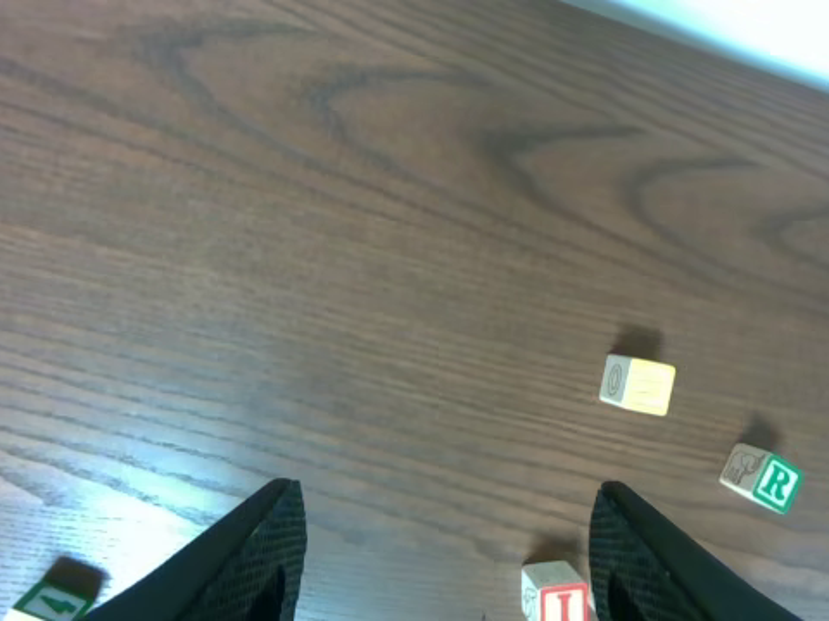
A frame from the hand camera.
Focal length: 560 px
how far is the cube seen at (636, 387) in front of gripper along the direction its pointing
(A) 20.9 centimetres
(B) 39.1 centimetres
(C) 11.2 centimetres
A
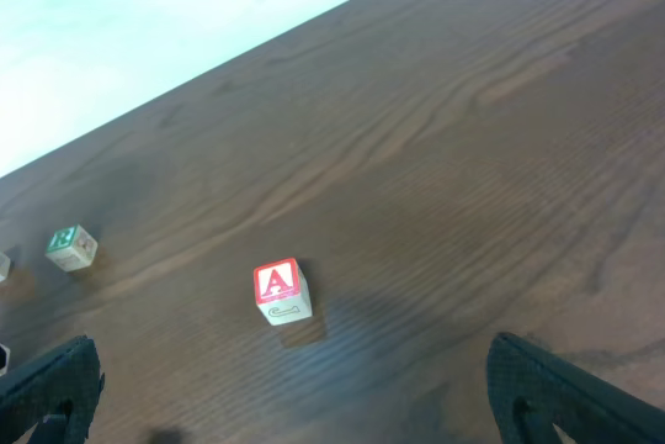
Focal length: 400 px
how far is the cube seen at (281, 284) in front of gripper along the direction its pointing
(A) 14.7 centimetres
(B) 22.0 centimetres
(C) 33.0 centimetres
A
